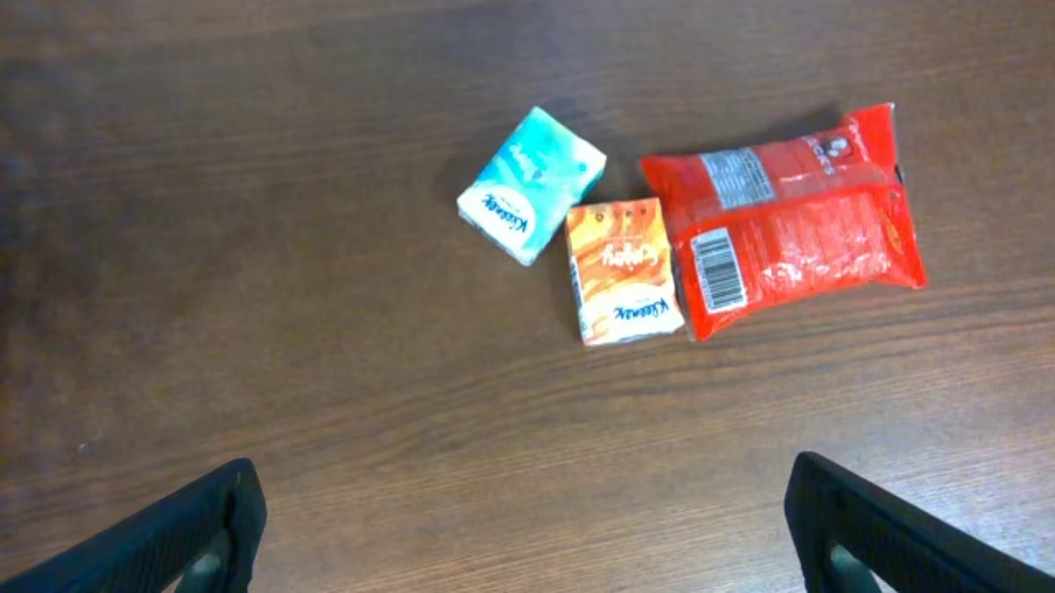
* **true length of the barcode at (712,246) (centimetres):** 4.3
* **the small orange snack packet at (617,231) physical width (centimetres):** 5.4
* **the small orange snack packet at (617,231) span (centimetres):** 7.6
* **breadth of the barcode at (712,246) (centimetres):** 2.2
